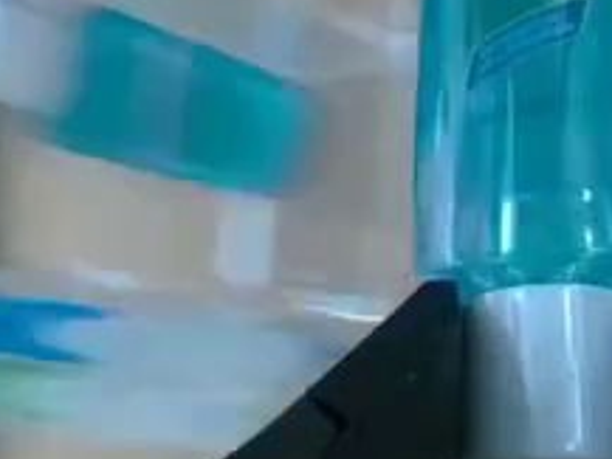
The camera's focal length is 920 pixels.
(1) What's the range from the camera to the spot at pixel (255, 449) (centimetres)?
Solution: The camera is 7.0 centimetres from the spot at pixel (255, 449).
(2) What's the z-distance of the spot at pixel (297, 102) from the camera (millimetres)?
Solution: The spot at pixel (297, 102) sits about 259 millimetres away.
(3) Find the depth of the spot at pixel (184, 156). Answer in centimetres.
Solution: Looks like 24.0 centimetres.
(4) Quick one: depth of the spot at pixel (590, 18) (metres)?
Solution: It's 0.100 metres away.
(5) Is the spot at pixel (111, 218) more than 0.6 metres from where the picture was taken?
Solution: no
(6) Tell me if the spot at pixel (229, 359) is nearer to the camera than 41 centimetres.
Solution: yes
